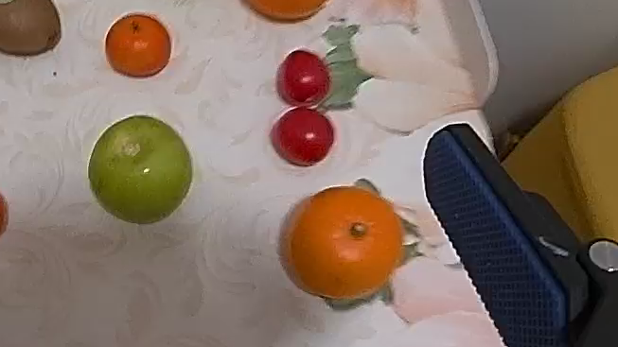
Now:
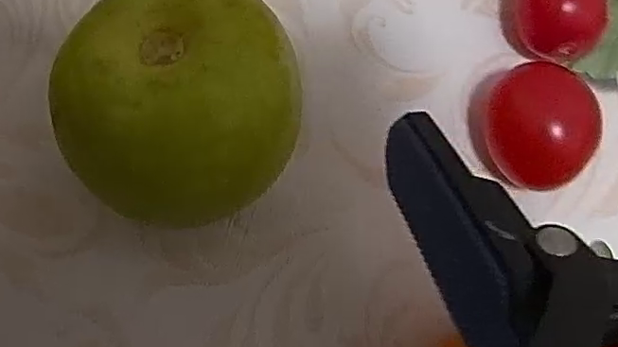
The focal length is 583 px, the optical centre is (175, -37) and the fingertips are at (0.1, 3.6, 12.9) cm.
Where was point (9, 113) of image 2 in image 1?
[63, 202]
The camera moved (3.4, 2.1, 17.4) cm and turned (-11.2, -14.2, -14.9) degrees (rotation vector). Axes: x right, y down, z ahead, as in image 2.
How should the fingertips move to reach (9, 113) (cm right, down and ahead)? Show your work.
In image 1: (63, 202)
Lens distortion: too large to triangulate
Estimated depth ≈ 14.3 cm
Right of the camera ≈ -4.3 cm
Down from the camera ≈ 3.9 cm
From the fingertips = (right, down, depth) − fingertips = (-4.3, 3.9, 14.3) − (0.1, 3.6, 12.9) = (-4.4, 0.3, 1.4) cm
Is that point where the fingertips would close? maybe
